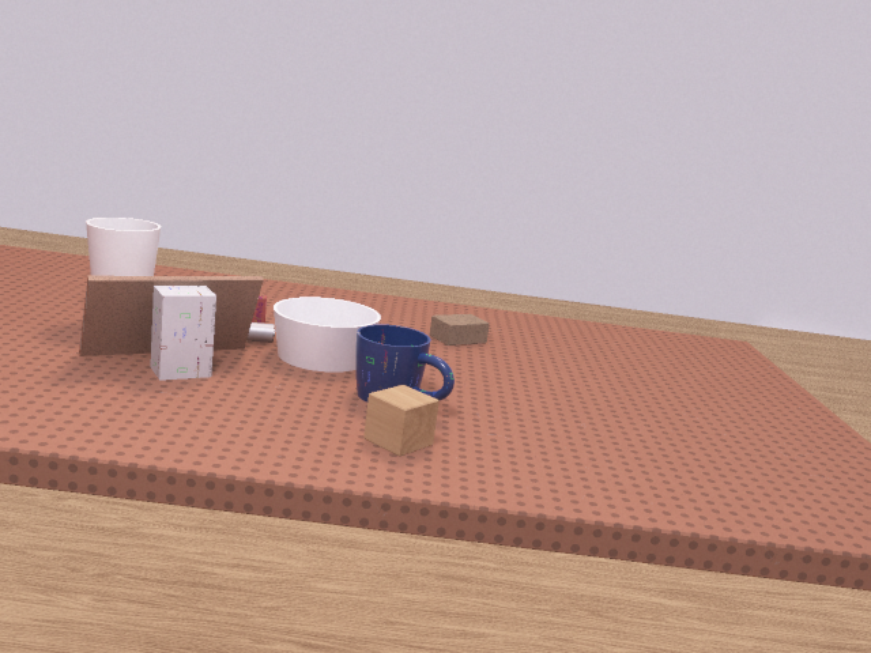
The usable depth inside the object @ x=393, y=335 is 0.06 m.
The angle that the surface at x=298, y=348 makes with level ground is 80 deg.
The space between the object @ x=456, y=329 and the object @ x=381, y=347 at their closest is 0.17 m.
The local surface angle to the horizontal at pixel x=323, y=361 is 80 deg.
